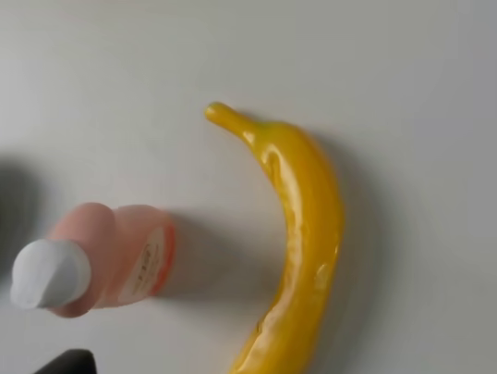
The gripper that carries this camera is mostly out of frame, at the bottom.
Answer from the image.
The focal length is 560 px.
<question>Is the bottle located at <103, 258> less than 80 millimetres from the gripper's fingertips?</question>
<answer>No</answer>
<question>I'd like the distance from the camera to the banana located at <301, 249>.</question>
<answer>308 millimetres</answer>
